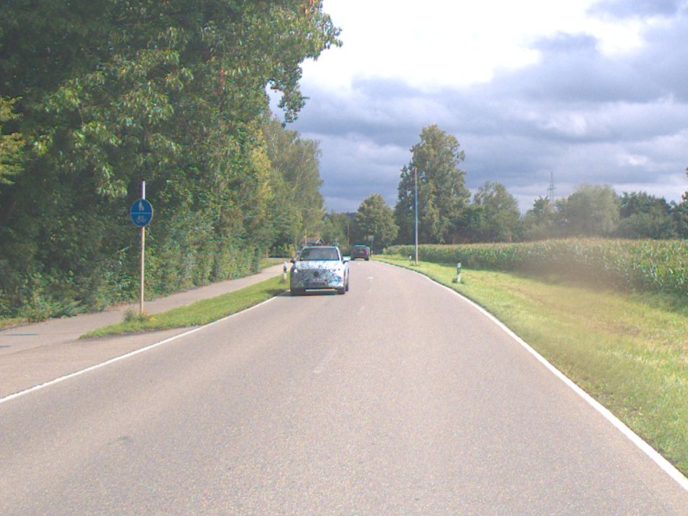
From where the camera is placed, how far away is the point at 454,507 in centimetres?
691

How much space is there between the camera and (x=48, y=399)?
12.6 m

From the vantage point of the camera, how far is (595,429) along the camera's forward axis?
389 inches

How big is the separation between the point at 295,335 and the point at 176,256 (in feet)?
92.4

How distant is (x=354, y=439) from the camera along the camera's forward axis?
944 centimetres

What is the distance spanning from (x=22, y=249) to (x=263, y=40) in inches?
414

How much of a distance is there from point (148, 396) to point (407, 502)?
20.0 ft

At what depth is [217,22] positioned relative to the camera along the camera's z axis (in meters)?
35.9

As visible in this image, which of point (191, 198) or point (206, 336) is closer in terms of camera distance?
point (206, 336)

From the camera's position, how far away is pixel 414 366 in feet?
50.3

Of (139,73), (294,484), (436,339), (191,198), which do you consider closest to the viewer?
(294,484)

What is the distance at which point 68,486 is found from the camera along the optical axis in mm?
7748

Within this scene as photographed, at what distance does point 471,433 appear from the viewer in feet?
31.9

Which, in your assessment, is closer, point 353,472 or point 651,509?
point 651,509

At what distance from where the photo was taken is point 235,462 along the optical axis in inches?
331

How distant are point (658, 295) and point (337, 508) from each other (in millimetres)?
29813

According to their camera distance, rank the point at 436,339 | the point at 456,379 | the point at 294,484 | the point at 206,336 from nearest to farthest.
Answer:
the point at 294,484 < the point at 456,379 < the point at 436,339 < the point at 206,336

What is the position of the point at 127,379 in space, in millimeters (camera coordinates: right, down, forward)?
(-2645, 1422, 14510)

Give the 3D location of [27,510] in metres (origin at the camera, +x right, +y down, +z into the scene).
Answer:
(-1.85, 1.42, 6.99)

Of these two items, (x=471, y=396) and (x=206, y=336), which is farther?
(x=206, y=336)

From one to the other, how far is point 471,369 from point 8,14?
1682 centimetres

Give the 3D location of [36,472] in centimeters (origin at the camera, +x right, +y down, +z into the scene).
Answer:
(-213, 142, 828)

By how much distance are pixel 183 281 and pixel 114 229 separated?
15.0 metres
